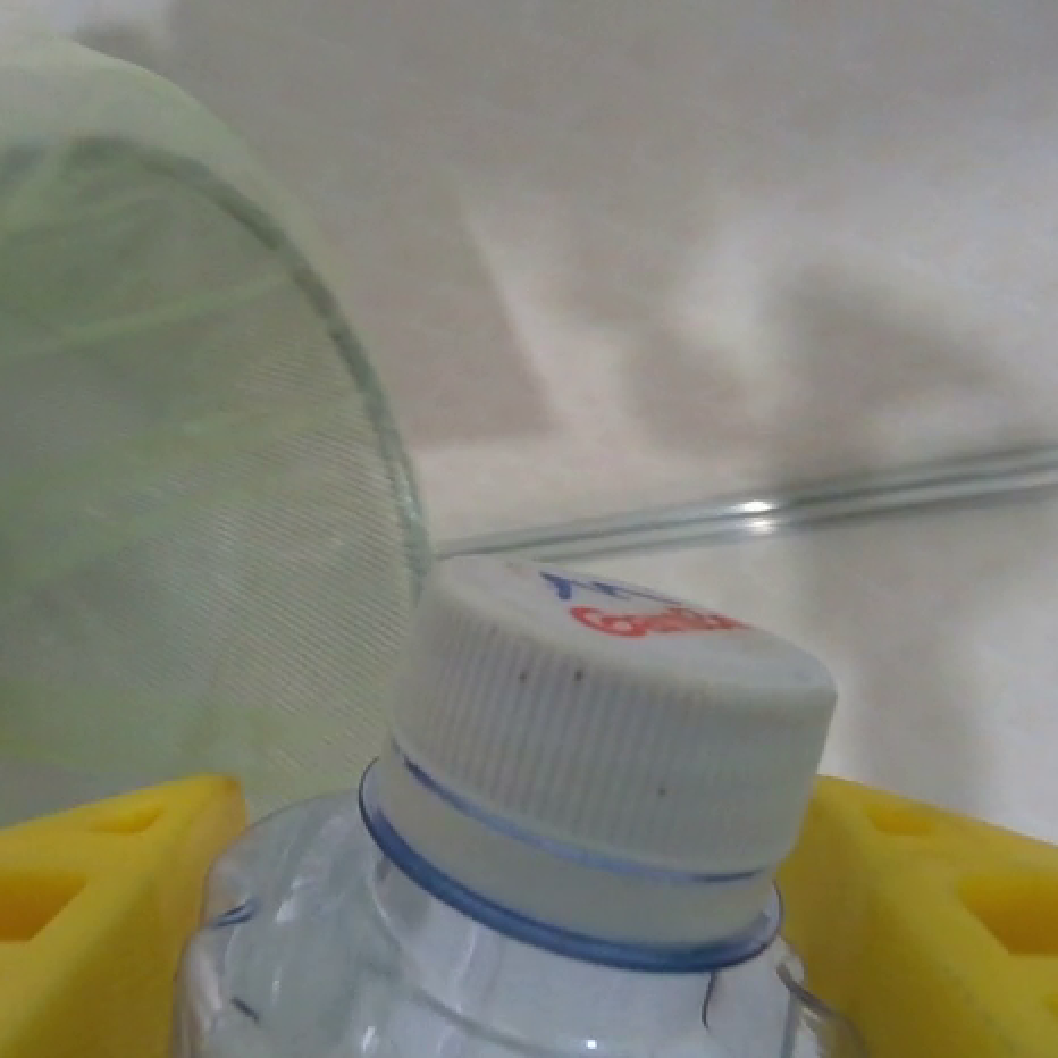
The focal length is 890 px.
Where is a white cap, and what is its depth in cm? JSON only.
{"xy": [602, 759], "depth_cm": 6.6}
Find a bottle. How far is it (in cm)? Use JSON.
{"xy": [536, 907], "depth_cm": 6.8}
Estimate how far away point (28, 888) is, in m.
0.072
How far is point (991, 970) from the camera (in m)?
0.058
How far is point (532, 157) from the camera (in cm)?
49.0
